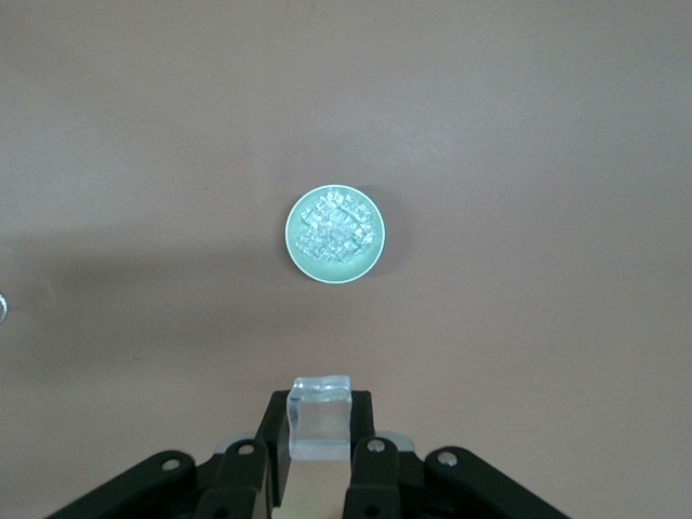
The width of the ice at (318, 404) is 2.1 centimetres.
